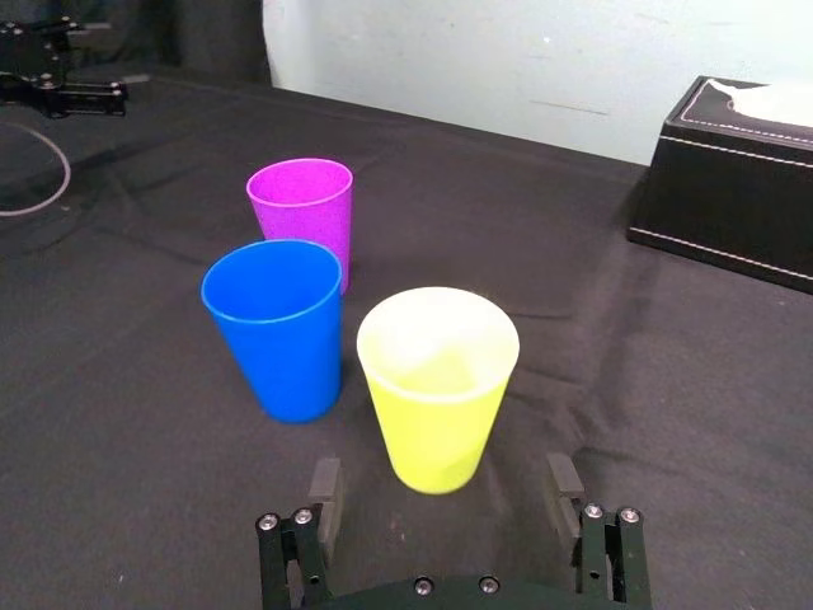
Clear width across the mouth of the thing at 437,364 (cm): 5.7 centimeters
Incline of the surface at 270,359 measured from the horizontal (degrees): 82 degrees
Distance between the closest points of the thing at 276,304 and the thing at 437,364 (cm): 2.2 centimeters
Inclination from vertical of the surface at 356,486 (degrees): 90 degrees
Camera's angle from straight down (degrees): 50 degrees
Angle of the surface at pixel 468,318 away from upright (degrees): 9 degrees
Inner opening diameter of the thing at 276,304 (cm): 6.1 centimeters
